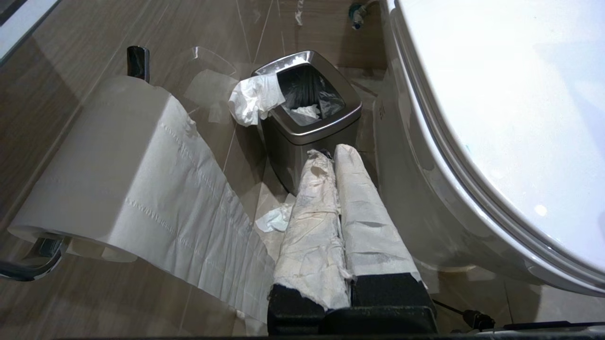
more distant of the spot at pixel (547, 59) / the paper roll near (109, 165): The spot at pixel (547, 59)
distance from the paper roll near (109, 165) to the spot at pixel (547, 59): 54.2 centimetres
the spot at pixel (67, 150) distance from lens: 16.6 centimetres
